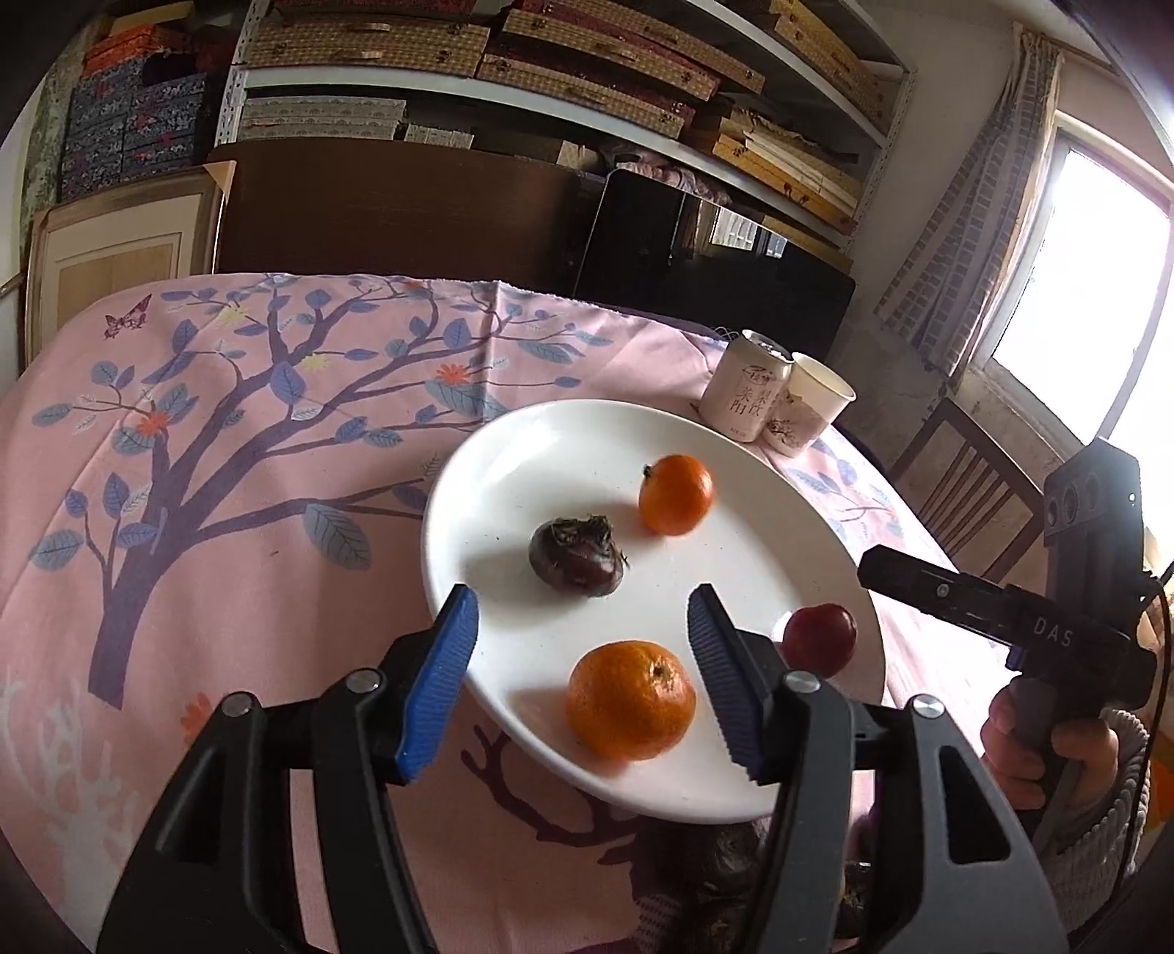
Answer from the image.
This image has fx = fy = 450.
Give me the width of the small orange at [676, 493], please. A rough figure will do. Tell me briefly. Just about 4cm.
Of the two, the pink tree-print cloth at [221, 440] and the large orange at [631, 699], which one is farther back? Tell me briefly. the pink tree-print cloth
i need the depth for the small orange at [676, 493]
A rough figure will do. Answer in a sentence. I'd estimate 24cm.
